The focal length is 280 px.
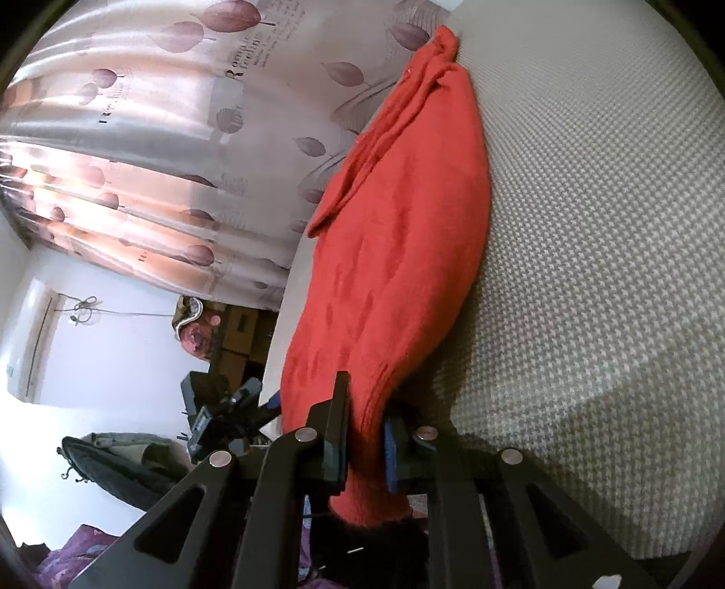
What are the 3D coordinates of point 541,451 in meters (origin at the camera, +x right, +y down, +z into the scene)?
(0.056, 0.045, 0.067)

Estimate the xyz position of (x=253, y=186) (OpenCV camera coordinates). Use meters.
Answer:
(-0.314, -0.349, 0.716)

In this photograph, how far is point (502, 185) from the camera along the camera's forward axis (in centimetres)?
12.1

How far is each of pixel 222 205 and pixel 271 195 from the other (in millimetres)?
171

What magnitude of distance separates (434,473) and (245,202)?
876 millimetres

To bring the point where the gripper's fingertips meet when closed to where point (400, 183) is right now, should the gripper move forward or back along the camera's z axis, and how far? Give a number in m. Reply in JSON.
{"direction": "forward", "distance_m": 0.087}

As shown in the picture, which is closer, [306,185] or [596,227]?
[596,227]

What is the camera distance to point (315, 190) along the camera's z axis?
29.24 inches

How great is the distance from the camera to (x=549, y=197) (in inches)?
3.56

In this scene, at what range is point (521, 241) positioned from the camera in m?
0.102

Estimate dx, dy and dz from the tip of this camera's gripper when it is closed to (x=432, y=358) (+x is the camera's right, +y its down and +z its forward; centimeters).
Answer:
(3.3, -1.1, 0.5)

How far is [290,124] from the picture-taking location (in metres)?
0.550

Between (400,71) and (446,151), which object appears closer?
(446,151)

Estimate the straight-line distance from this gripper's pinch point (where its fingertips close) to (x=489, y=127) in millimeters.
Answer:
173

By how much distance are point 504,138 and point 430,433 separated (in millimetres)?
156

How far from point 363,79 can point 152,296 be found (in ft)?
5.949

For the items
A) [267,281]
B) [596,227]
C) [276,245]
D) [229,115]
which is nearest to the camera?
[596,227]

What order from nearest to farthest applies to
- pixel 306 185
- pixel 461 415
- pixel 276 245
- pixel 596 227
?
pixel 596 227 → pixel 461 415 → pixel 306 185 → pixel 276 245

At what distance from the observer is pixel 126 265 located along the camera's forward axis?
1068mm

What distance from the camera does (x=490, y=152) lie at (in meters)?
0.135

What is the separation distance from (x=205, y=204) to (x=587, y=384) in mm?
955

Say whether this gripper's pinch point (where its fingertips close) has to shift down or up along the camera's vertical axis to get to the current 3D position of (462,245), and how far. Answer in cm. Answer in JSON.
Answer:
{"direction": "up", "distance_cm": 6.5}

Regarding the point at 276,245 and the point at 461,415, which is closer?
the point at 461,415

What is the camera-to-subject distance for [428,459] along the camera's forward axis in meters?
0.074

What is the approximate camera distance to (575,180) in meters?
0.079

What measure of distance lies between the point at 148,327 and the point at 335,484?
194.8cm

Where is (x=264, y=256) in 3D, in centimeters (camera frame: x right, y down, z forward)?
(-36.8, -19.0, 99.7)
